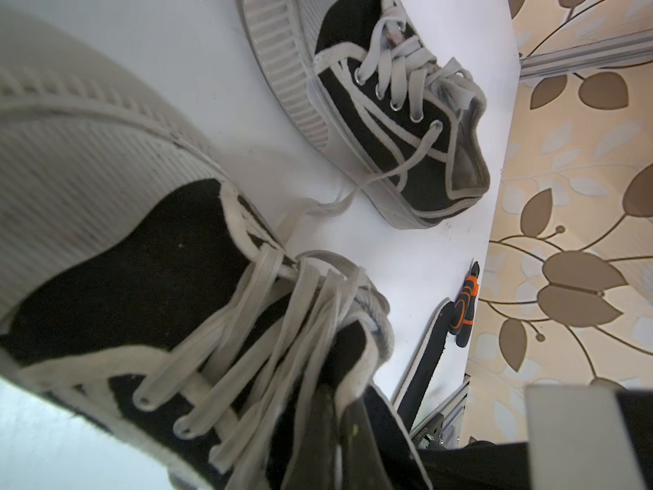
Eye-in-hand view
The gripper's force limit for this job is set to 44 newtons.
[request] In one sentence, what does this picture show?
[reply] It shows a close-up view of a pair of black and white lace-up sneakers on a white surface, with gripper jaws at the laces of the nearer one.
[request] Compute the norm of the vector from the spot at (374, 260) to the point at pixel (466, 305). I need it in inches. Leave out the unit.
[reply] 12.0
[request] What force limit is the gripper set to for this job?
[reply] 44 newtons
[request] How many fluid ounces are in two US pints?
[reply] Two US pints contain 32 US fluid ounces.
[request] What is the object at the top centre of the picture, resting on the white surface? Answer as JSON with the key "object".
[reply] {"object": "sneaker"}
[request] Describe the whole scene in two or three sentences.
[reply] Two black sneakers with pale laces and trim rest on a white surface, one close to the camera and the other further back. A small orange and black tool lies near the edge of the surface, and behind it is beige wallpaper with a brown leaf and flower pattern. Dark gripper jaws reach in from the bottom of the picture.
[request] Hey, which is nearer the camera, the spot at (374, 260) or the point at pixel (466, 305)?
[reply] spot at (374, 260)
